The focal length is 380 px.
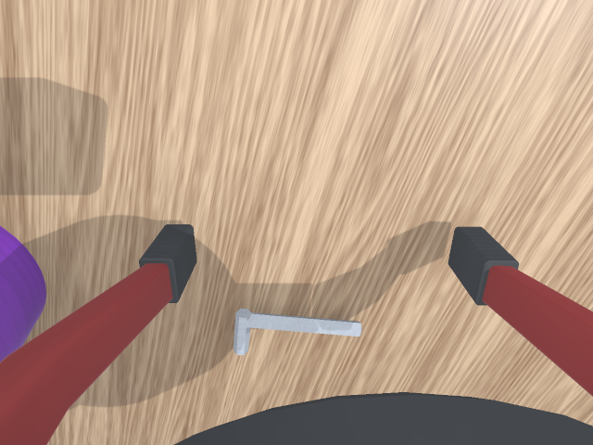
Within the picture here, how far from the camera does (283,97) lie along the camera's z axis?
12.3cm

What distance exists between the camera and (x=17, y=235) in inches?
5.65

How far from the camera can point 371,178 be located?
0.446 feet

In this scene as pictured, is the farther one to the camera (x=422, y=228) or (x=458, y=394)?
(x=458, y=394)

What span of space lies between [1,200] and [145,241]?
0.167 ft

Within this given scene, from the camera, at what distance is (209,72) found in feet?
0.39

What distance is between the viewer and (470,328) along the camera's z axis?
16.9 centimetres

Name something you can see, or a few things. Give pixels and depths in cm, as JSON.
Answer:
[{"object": "hex key", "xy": [287, 324], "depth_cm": 15.8}]

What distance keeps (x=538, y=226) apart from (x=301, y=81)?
105 mm

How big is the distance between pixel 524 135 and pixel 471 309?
7.4cm

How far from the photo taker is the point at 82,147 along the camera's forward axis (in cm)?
12.9

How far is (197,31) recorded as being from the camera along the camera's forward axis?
114 millimetres

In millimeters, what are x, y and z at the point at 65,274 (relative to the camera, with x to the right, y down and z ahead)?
(-91, 21, 152)

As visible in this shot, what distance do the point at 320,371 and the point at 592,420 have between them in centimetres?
14.7

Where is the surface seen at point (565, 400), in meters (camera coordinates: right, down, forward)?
(0.134, 0.089, 0.192)

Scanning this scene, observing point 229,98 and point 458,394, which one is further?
point 458,394

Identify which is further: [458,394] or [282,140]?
[458,394]

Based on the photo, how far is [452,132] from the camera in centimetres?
12.9
